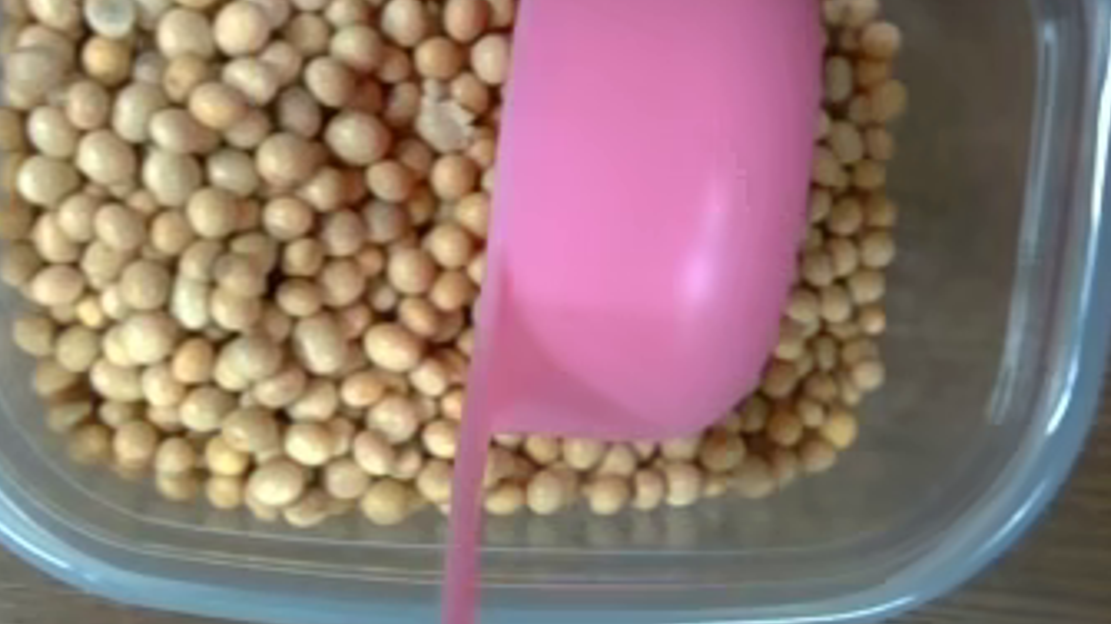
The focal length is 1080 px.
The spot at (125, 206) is 66 millimetres above the tabletop.
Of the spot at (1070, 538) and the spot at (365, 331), the spot at (1070, 538) is lower.
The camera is 210 millimetres above the tabletop.
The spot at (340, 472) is 61 millimetres above the tabletop.
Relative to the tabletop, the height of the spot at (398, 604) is 73 millimetres.
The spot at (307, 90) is 62 millimetres above the tabletop.
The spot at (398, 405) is 61 millimetres above the tabletop.
